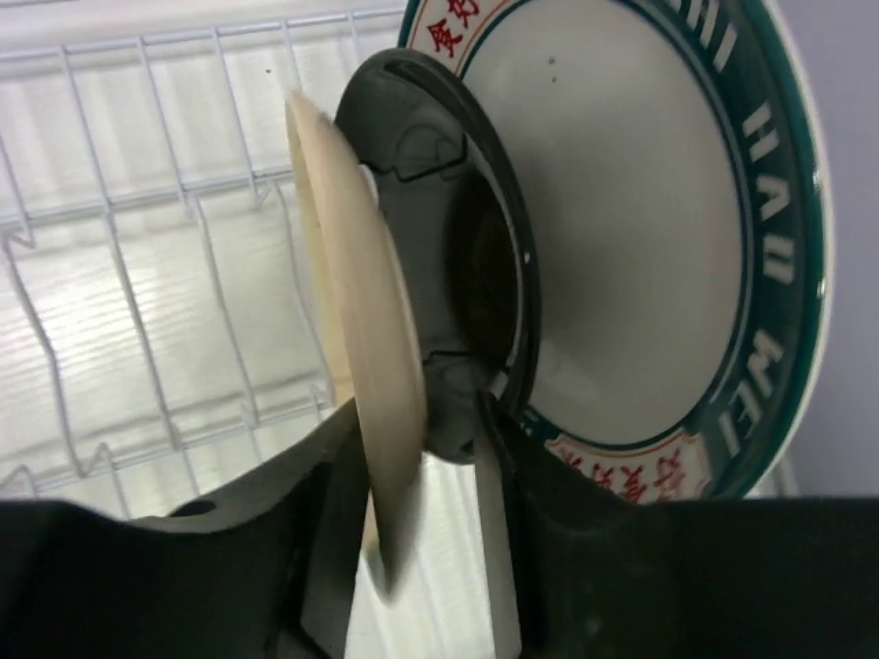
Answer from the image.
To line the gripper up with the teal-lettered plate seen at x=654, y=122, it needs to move 5.9 cm to the right.
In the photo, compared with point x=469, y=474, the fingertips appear higher.
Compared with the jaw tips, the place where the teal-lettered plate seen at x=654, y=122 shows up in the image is higher.
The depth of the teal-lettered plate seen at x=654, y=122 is 13.6 cm.
